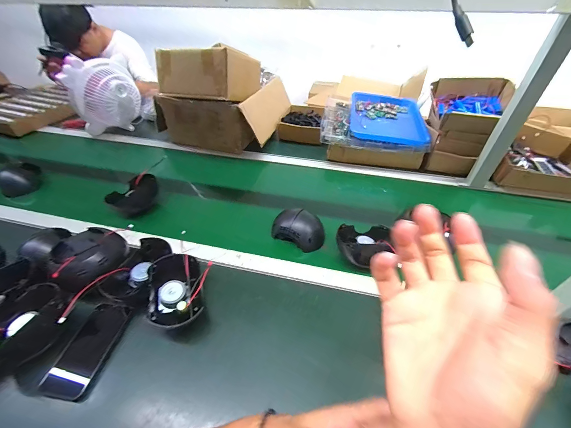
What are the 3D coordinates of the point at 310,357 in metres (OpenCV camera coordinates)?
(0.050, 0.282, 0.503)

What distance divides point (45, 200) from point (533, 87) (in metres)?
1.45

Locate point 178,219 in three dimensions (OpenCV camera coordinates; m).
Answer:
(-0.360, 0.020, 0.863)

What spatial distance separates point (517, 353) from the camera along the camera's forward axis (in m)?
0.13

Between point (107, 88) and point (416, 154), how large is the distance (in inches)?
43.85

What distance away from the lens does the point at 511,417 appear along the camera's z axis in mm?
130

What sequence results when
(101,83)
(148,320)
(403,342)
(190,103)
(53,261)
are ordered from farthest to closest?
(101,83) → (190,103) → (53,261) → (148,320) → (403,342)

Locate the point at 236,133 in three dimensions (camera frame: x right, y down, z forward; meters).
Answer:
(-0.168, -0.276, 0.872)

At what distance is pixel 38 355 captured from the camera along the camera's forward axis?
1.331ft

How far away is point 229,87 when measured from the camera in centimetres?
77.4

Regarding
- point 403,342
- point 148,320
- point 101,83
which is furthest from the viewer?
point 101,83

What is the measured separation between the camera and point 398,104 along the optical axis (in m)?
1.04

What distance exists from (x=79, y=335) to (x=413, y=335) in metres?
0.53

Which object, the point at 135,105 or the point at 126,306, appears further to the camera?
the point at 135,105

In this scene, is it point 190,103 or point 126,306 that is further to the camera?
point 190,103

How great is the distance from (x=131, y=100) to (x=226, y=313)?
0.95 metres

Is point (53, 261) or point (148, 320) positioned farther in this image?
point (53, 261)

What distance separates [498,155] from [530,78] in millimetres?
193

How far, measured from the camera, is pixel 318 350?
1.653 ft

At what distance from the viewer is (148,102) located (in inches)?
45.49

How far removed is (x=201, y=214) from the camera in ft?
3.00

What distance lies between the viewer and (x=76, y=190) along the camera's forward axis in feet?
3.15

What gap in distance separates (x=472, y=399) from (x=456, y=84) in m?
1.00
